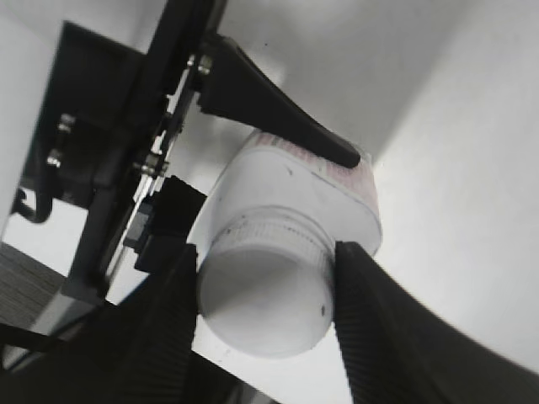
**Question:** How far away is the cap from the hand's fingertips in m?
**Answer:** 0.014

